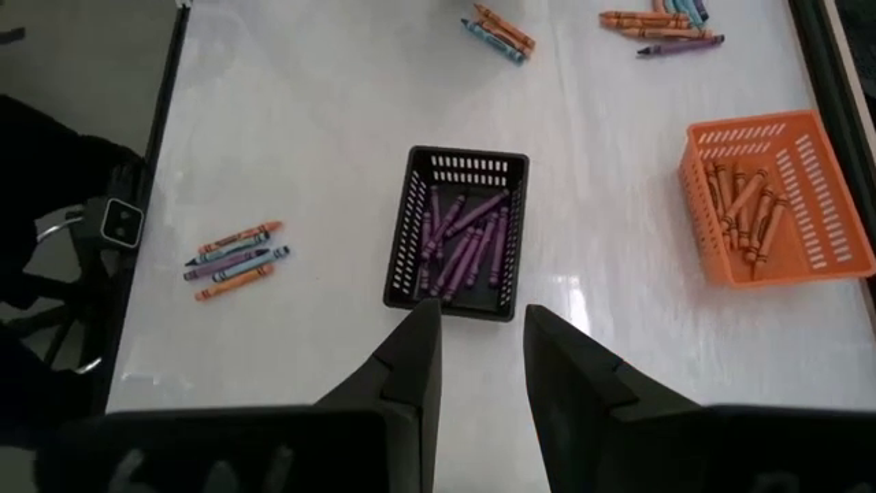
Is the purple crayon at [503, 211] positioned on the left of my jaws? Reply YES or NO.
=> NO
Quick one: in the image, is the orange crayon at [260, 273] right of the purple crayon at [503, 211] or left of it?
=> left
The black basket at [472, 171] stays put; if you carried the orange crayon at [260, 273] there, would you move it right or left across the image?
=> right
